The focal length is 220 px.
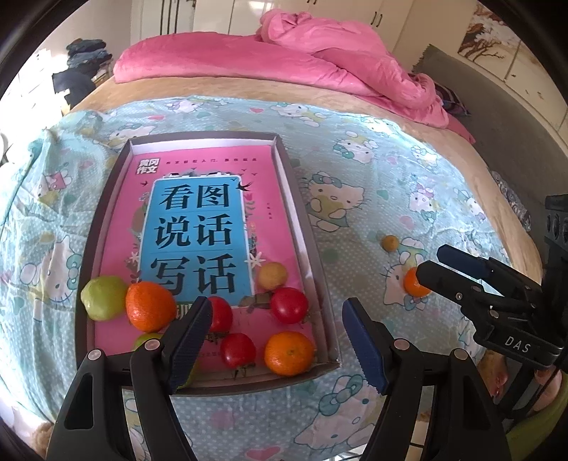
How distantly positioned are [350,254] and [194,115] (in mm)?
361

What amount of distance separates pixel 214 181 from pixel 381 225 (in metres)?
0.236

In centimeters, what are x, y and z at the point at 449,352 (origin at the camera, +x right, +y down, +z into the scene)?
(22.4, 14.4, 19.7)

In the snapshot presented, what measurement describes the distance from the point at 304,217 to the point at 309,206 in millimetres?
55

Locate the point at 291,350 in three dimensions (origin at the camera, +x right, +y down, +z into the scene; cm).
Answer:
(0.9, 8.0, 14.8)

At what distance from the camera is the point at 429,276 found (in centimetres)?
12.7

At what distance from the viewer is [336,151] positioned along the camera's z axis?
0.368 meters

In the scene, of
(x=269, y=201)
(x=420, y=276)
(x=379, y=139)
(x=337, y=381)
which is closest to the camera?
(x=420, y=276)

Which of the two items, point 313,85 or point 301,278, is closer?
point 301,278

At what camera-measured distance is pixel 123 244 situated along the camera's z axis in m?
0.188

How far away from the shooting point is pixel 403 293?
243 millimetres

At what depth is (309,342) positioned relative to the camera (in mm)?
159

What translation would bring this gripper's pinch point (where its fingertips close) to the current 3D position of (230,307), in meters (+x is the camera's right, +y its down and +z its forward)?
(-0.040, 0.018, 0.039)

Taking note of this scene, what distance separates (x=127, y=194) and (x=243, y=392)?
251 mm

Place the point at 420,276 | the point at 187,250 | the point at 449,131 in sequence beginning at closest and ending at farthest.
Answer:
the point at 420,276, the point at 187,250, the point at 449,131

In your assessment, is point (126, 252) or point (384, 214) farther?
point (384, 214)

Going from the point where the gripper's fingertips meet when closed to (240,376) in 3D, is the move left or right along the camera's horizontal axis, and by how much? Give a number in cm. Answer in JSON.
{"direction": "left", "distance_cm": 3.2}

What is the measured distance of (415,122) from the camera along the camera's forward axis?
2.265 feet

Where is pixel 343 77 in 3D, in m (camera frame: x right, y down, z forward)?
(0.215, -0.562, 0.564)

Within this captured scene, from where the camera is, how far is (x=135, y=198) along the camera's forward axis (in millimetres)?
220

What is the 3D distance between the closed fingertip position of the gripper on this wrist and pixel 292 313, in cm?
5.0

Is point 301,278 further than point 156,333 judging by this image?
Yes

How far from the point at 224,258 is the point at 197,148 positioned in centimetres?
17.8

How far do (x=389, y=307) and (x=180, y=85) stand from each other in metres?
0.660

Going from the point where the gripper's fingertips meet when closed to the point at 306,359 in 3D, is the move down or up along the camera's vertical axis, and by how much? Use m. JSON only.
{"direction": "down", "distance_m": 0.053}

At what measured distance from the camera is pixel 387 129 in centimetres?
47.6

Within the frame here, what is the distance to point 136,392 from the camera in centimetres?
4.5
